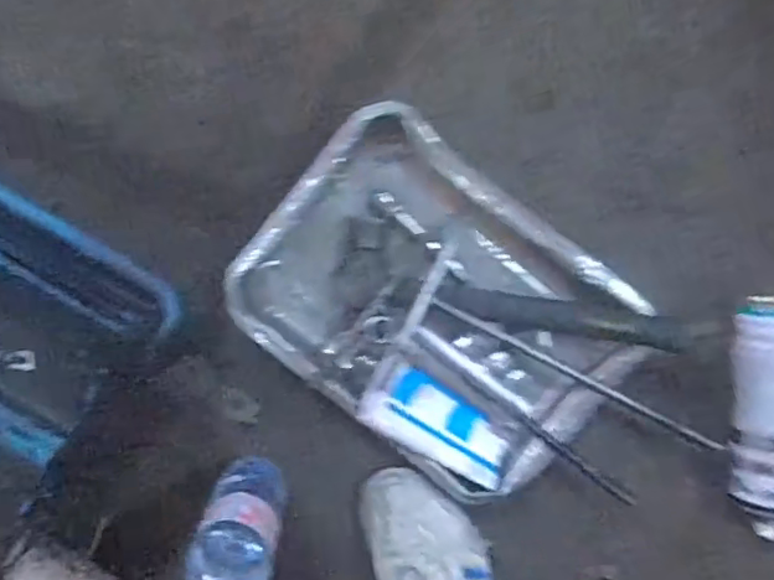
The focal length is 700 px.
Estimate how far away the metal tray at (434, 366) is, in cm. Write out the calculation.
Opposite edges: (290, 190), (583, 429)
Physical size: about 36.2 cm
Apparent size = sqrt((583 - 290)^2 + (429 - 190)^2) = 378 px
Distance = focal length * physical size / apparent size = 700 * 36.2 / 378 = 67.0 cm
